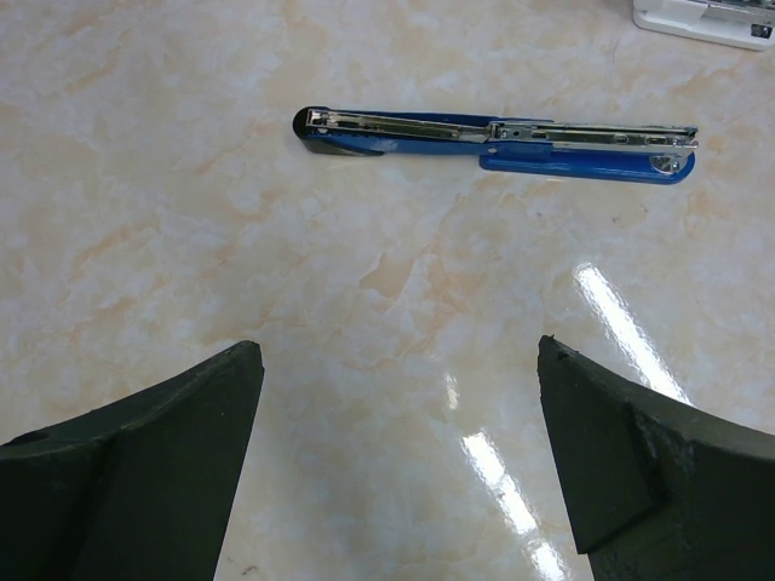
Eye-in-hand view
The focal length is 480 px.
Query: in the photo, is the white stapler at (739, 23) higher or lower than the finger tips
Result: Higher
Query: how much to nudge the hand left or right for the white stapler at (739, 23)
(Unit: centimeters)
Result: Right 25.0 centimeters
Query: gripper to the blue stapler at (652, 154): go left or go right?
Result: Right
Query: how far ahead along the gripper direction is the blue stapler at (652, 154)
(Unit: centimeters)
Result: 20.7 centimeters
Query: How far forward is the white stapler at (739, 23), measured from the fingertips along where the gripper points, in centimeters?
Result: 29.4 centimeters
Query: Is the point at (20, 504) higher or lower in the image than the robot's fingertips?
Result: Lower
